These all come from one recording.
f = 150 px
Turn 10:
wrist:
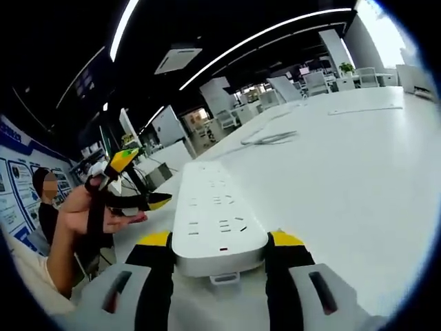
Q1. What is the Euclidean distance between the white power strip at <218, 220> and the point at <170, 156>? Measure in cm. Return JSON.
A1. {"estimate_cm": 185.1}

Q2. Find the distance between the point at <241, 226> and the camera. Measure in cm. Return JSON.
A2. {"estimate_cm": 10.5}

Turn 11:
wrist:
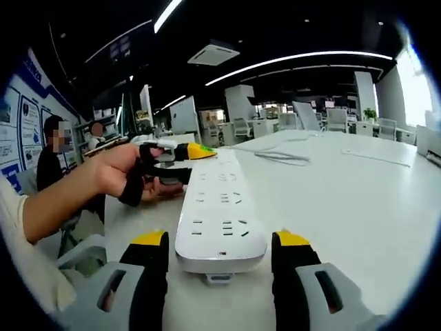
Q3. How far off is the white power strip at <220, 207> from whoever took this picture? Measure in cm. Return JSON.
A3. {"estimate_cm": 12.8}

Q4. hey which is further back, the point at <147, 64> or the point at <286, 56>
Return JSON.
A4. {"estimate": "point at <286, 56>"}

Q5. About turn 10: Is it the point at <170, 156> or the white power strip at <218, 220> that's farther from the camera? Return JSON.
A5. {"estimate": "point at <170, 156>"}

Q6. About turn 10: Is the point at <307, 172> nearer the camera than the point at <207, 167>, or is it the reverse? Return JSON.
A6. {"estimate": "point at <307, 172>"}

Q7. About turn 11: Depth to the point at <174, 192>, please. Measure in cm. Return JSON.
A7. {"estimate_cm": 24.8}

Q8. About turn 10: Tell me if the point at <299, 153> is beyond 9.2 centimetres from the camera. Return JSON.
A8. {"estimate": true}

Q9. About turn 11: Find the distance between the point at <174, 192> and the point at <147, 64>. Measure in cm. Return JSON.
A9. {"estimate_cm": 74.4}

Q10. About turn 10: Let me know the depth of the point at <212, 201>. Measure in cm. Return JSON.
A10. {"estimate_cm": 14.3}

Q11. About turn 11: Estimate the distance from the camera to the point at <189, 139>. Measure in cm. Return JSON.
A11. {"estimate_cm": 196.4}

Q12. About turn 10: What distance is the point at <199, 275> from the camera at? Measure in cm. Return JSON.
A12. {"estimate_cm": 7.9}

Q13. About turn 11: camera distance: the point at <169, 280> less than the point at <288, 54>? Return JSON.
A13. {"estimate": true}

